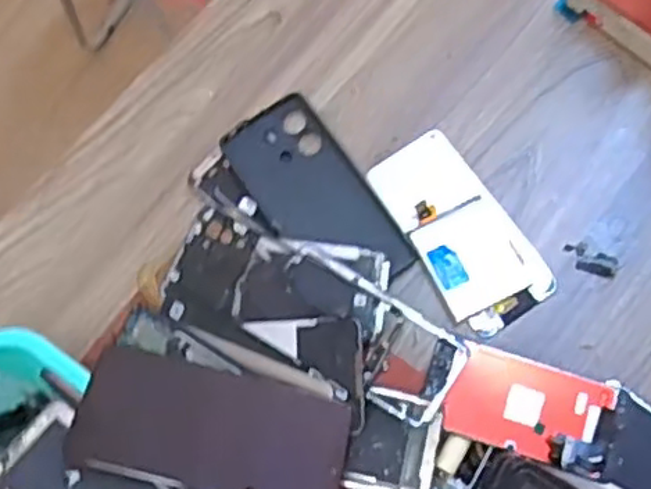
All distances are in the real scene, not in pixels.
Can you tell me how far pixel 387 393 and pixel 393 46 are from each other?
0.940ft

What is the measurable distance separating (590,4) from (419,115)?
6.42 inches

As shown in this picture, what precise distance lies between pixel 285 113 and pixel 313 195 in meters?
0.072

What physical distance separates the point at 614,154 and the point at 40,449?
44.9 cm

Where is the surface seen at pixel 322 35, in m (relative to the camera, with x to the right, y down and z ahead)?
(-0.002, -0.169, 0.663)

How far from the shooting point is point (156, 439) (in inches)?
18.55

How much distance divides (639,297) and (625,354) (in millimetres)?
44

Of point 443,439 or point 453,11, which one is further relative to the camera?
point 453,11

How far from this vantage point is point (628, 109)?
24.70 inches

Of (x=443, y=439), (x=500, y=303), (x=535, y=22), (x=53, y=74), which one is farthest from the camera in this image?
(x=53, y=74)

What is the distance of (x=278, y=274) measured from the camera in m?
0.546

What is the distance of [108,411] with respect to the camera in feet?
1.556

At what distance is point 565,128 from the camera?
62.7 centimetres

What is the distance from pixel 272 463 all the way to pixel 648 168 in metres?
0.361

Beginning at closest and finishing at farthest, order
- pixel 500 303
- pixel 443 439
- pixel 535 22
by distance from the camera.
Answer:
pixel 443 439 < pixel 500 303 < pixel 535 22

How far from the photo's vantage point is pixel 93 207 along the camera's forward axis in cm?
63.2

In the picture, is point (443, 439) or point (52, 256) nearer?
point (443, 439)

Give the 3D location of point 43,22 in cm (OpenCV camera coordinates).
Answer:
(-50.6, -39.8, 149.6)

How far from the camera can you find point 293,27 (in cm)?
66.4

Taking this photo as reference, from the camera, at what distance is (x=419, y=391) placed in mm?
540

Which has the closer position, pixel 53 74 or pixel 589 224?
pixel 589 224

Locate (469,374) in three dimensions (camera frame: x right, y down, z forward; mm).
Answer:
(96, 86, 538)

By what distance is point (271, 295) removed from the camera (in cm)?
54.4
